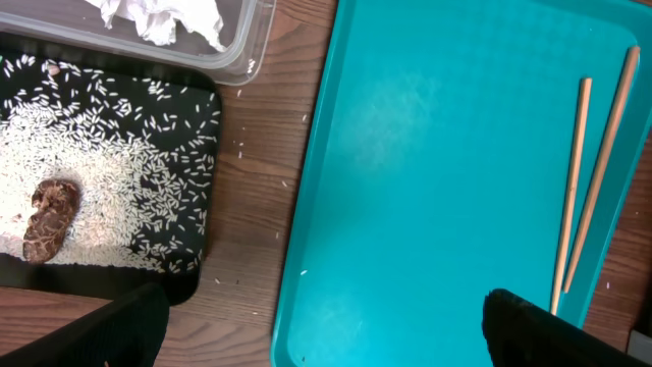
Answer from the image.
1. Compute the depth of the white napkin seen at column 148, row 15 in camera coordinates. Answer in inches. Format: JSON
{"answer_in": 9.5}
2. Is the white napkin left or right of the gripper, and by how much (inches)? Format: JSON Count left as positive.
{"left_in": 5.2}
